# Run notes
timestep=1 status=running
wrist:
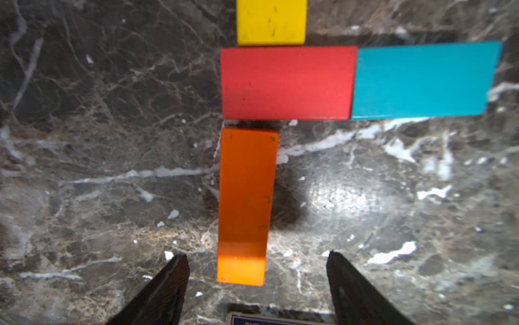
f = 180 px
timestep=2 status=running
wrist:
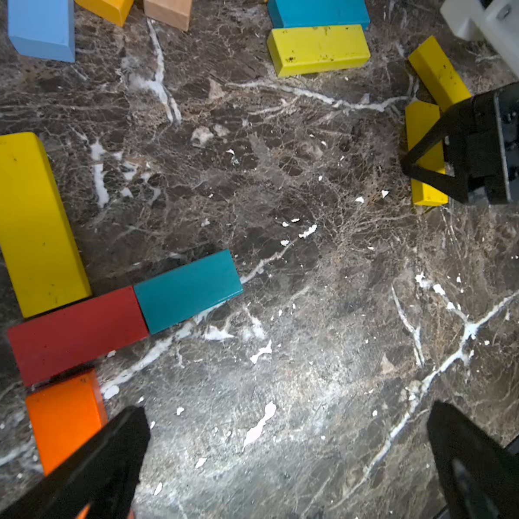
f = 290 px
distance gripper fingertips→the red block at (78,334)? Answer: ~12.6 cm
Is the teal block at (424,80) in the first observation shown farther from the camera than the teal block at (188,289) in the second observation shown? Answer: nope
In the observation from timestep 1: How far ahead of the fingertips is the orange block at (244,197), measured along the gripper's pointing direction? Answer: ~1.6 cm
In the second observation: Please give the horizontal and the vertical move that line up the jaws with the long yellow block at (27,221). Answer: left 13.5 cm; up 3.2 cm
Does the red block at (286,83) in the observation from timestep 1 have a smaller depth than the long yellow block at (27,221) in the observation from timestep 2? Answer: yep
